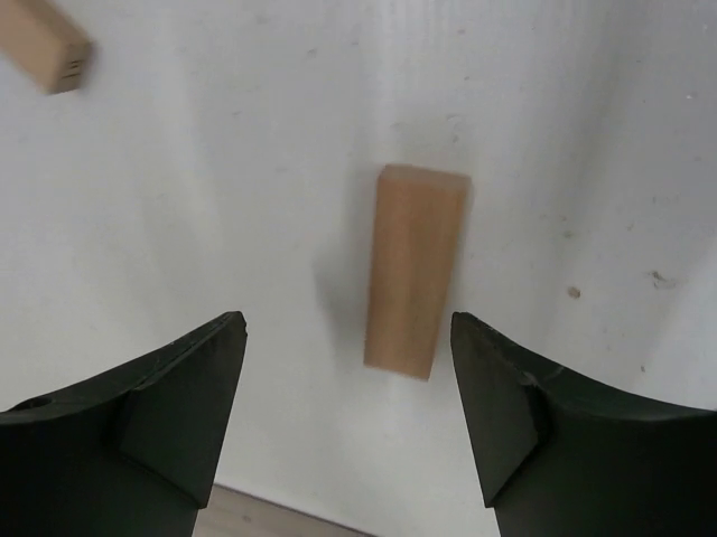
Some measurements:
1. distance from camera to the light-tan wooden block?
169 mm
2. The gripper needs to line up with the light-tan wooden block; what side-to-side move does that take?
Right 26 mm
